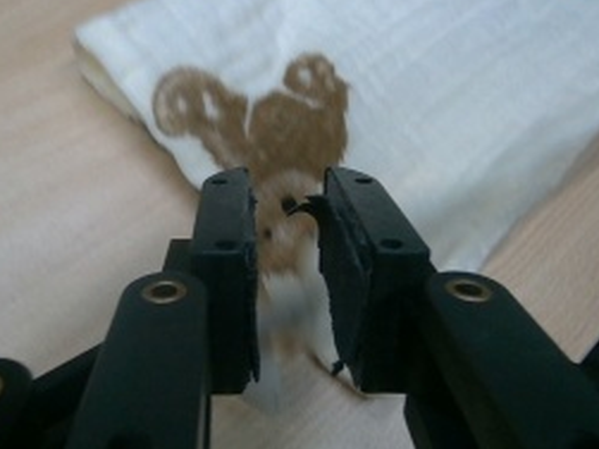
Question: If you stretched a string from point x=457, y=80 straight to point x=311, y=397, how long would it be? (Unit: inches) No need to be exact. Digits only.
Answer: 5

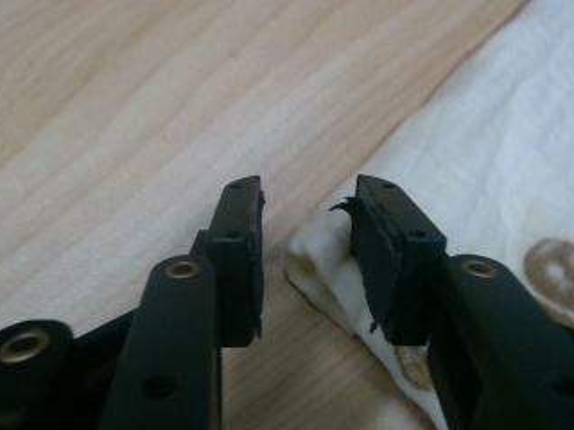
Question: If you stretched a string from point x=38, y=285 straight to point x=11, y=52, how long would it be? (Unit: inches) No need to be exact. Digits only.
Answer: 3

